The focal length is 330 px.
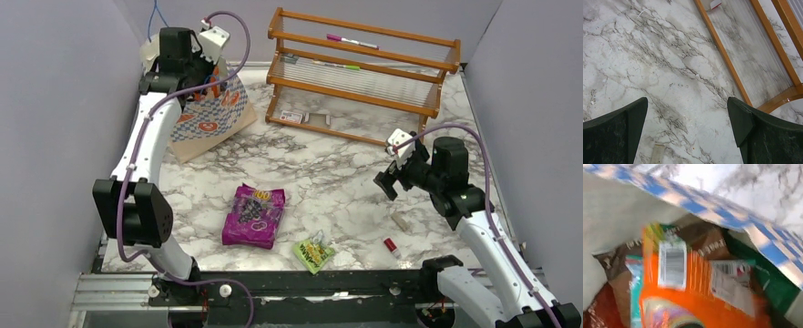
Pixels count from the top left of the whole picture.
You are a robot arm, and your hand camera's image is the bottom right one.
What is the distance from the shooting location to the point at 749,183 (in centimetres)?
44.6

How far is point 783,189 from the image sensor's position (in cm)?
43.0

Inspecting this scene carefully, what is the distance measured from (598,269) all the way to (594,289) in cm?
2.4

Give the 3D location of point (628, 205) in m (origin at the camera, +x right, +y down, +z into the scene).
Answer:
(-0.066, -0.041, 0.345)

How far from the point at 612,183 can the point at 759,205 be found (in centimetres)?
20.1

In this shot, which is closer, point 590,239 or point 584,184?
point 584,184

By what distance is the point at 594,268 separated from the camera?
14.77 inches

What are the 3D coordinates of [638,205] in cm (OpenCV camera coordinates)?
(-5.6, -4.1, 35.1)

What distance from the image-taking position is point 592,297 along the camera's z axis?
14.78 inches

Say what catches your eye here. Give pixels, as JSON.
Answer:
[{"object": "orange packet", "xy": [705, 314]}]

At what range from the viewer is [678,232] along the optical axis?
374 mm

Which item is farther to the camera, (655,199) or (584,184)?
(655,199)

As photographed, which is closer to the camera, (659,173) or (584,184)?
(584,184)

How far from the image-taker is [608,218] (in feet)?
1.147

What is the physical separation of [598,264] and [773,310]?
0.198m

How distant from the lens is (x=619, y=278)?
0.365 metres

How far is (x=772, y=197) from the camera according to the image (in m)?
0.432

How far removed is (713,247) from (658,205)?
0.074 meters
